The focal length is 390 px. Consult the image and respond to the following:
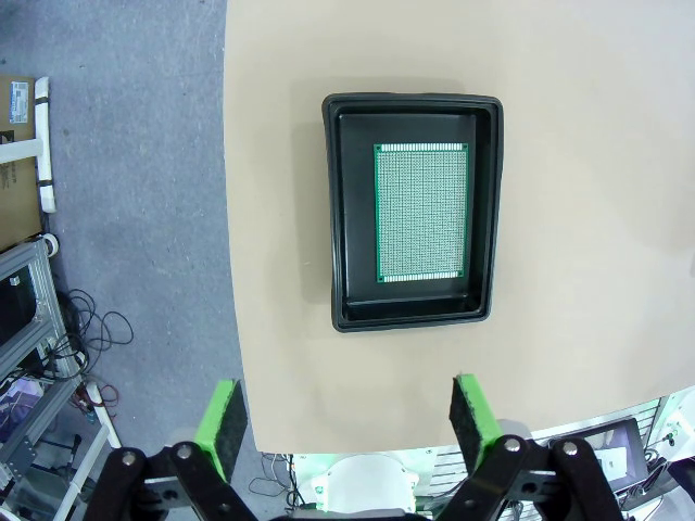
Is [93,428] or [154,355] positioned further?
[93,428]

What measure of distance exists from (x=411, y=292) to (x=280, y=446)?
0.234m

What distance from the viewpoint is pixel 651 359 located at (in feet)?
1.358

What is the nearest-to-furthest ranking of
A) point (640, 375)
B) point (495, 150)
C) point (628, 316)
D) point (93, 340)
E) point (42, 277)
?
point (495, 150) → point (628, 316) → point (640, 375) → point (42, 277) → point (93, 340)

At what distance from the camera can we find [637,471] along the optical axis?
56.6 centimetres

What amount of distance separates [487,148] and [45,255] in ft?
4.587

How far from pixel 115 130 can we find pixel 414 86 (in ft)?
3.734

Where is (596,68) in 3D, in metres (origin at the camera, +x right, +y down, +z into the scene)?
(0.238, -0.188, 0.285)

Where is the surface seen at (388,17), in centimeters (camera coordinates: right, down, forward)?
(3.3, -19.8, 26.8)

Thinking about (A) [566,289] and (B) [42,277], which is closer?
(A) [566,289]

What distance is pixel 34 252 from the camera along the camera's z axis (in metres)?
1.014

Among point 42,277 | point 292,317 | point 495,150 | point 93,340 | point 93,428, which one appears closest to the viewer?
point 495,150

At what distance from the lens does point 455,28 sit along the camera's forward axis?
273 mm

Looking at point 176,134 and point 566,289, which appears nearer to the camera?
point 566,289

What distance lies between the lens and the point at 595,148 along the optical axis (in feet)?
1.026

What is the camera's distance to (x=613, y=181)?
12.80 inches

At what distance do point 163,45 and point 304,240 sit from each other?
3.458ft

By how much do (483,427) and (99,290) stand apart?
1486 millimetres

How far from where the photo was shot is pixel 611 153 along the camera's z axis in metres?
0.315

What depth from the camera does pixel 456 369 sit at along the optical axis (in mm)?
385

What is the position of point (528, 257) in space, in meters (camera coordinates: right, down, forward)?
(0.173, -0.007, 0.348)

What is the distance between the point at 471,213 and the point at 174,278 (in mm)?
1154

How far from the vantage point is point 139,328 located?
1.303m
